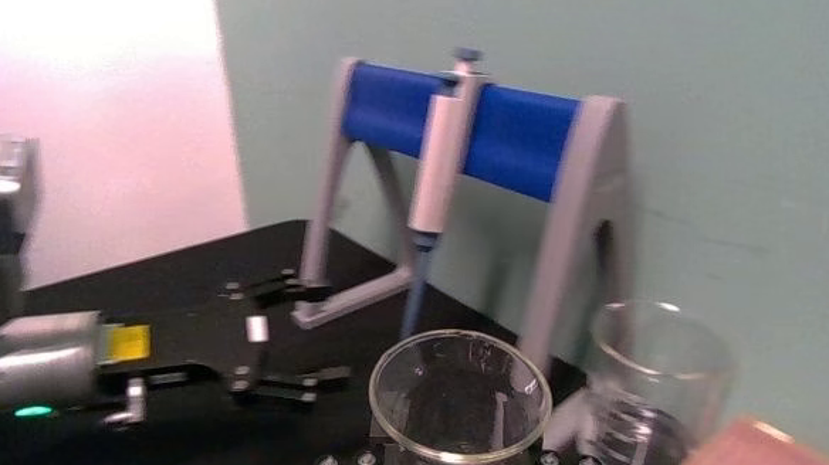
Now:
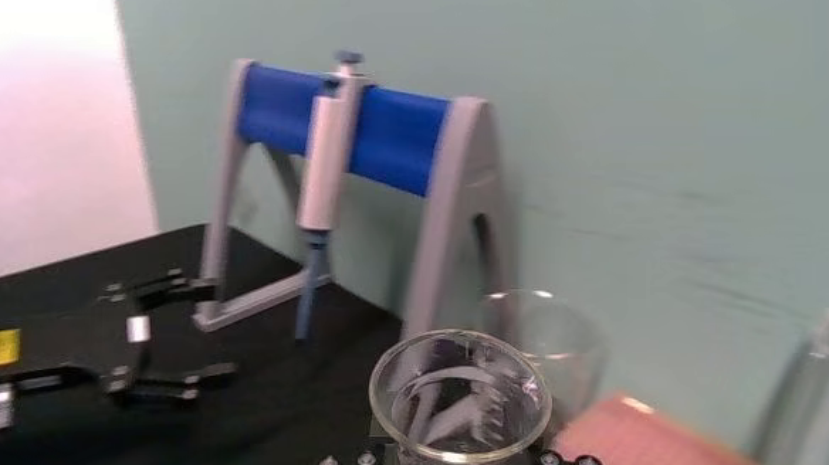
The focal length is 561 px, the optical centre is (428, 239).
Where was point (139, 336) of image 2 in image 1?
[258, 336]
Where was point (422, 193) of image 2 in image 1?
[545, 197]
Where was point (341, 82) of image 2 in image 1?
[460, 81]
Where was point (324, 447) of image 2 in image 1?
hidden
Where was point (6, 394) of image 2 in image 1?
[138, 389]
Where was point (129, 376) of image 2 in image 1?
[250, 376]
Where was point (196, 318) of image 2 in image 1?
[295, 315]
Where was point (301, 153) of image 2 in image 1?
[414, 154]
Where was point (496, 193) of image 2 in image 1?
[622, 198]
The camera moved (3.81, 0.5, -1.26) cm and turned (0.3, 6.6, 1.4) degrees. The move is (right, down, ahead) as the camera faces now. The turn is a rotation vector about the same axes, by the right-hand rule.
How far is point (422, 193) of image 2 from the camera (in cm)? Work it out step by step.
Match in image 1: (545, 197)
Lens distortion: small
Corrected for the turn = (545, 197) rotated by (-0.3, -6.6, -1.4) degrees = (478, 199)
Disparity in x = 478 − 422 = 56 px
Pixels from centre = 478 − 428 = 50 px
Depth = (focal length × move right − pixels from centre × move ahead) / disparity = (561 × 3.81 − 50 × (-1.26)) / 56 = (2137.41 − (-63)) / 56 = 2200.41 / 56 = 39.3 cm
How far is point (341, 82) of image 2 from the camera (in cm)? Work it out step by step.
Match in image 1: (460, 81)
Lens distortion: small
Corrected for the turn = (460, 81) rotated by (-0.3, -6.6, -1.4) degrees = (391, 84)
Disparity in x = 391 − 341 = 50 px
Pixels from centre = 391 − 428 = -37 px
Depth = (focal length × move right − pixels from centre × move ahead) / disparity = (561 × 3.81 − (-37) × (-1.26)) / 50 = (2137.41 − 46.62) / 50 = 2090.79 / 50 = 41.8 cm
